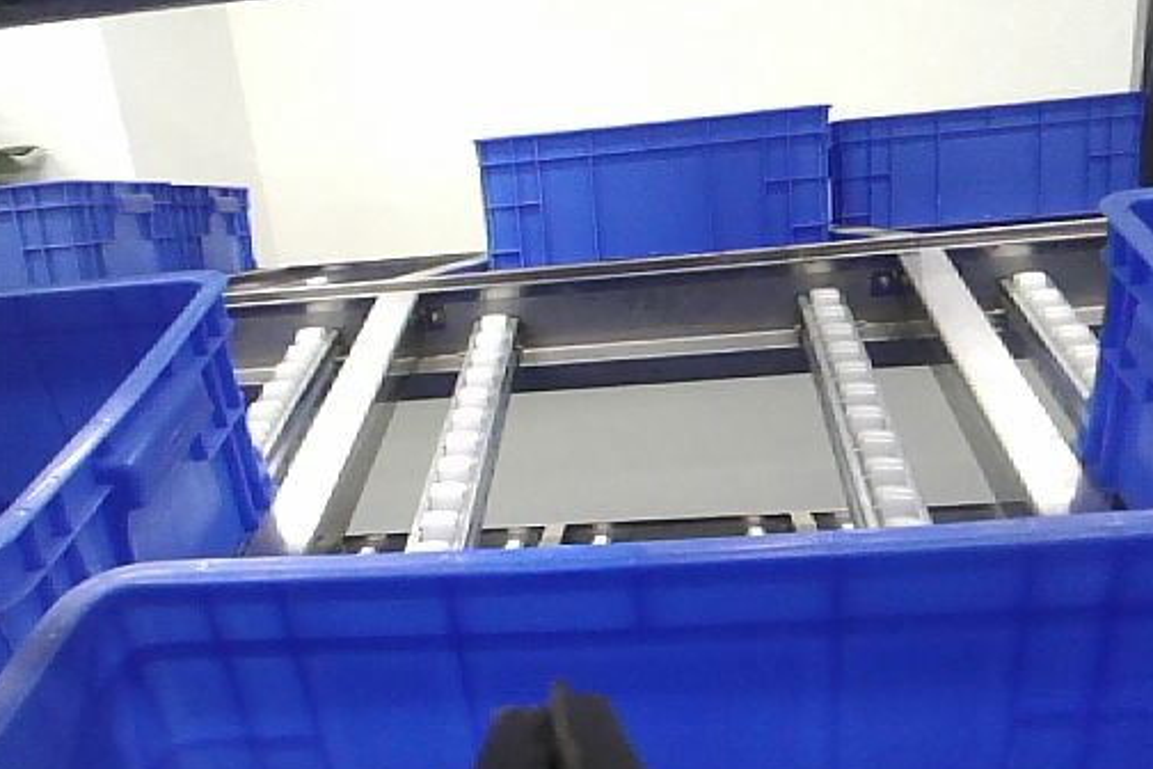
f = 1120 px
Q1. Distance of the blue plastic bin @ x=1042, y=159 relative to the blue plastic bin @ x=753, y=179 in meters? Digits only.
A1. 0.601

